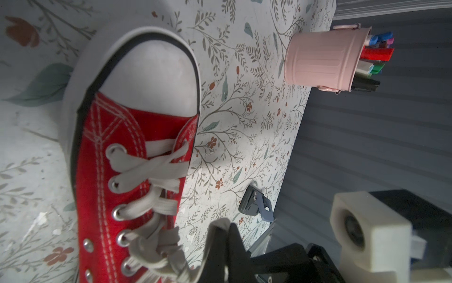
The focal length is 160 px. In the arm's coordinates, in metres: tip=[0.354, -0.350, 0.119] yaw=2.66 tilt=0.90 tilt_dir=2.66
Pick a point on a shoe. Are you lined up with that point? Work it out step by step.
Shoe: pixel (131, 111)
Going straight down, the gripper lands at: (179, 194)
Error right in the image ≈ -0.015 m
Error up in the image ≈ 0.063 m
Image right, in the arm's axes = (cos(yaw), sin(yaw)) = (cos(2.66), sin(2.66)) = (-0.886, 0.463)
Image up, in the arm's axes = (-sin(yaw), cos(yaw)) = (-0.463, -0.886)
Move = error right · image right + error up · image up = -0.015 · (-0.886, 0.463) + 0.063 · (-0.463, -0.886) = (-0.016, -0.063) m
Target = tip + move = (0.354, -0.350) + (-0.016, -0.063) = (0.338, -0.413) m
Length of the move = √((-0.016)² + (-0.063)²) = 0.065 m
Lined up (within 0.02 m)? 0.065 ≥ 0.02, so no
